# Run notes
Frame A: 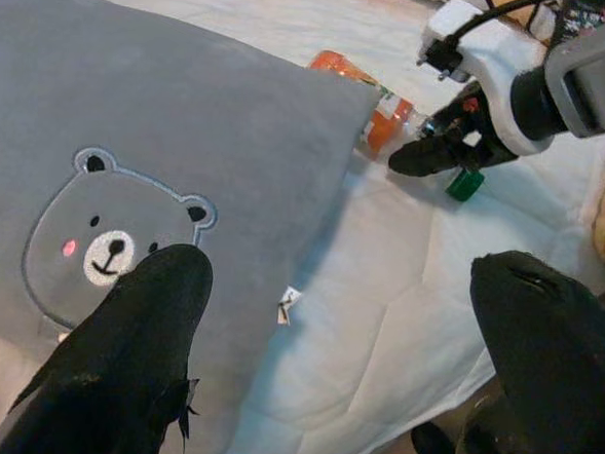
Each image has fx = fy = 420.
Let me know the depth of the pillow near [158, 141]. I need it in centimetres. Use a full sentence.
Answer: As far as I can tell, the pillow near [158, 141] is 22 cm from the camera.
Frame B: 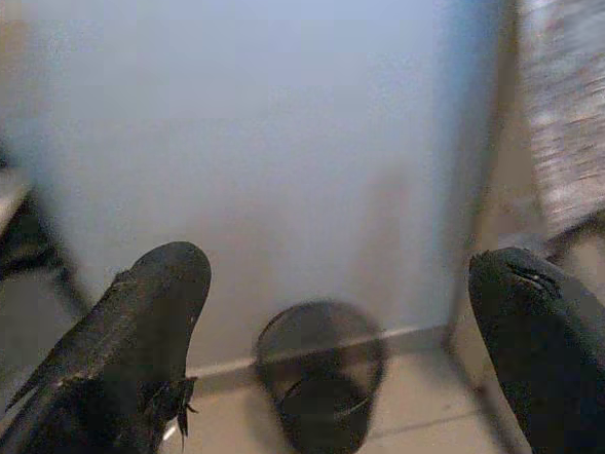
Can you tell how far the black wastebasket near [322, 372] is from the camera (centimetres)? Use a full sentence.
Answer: The black wastebasket near [322, 372] lies at roughly 94 cm from the camera.
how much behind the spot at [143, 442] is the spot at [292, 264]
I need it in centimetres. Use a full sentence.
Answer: The camera's distance to the spot at [292, 264] is greater than its distance to the spot at [143, 442] by 73 cm.
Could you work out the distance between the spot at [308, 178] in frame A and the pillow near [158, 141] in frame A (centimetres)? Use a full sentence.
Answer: The pillow near [158, 141] in frame A lies at a distance from the spot at [308, 178] in frame A of about 9 cm.
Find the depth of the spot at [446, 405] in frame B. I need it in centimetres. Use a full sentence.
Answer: Looking through the camera, the spot at [446, 405] in frame B is about 92 cm away.
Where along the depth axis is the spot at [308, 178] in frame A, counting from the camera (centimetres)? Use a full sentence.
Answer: Along the camera's viewing axis, the spot at [308, 178] in frame A is 25 cm out.
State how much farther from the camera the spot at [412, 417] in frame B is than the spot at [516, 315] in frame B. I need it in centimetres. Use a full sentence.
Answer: Taking the spot at [516, 315] in frame B as the reference, the spot at [412, 417] in frame B is farther away by 83 cm.
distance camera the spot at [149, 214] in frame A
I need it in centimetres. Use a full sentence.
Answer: The spot at [149, 214] in frame A sits 20 cm from the camera.
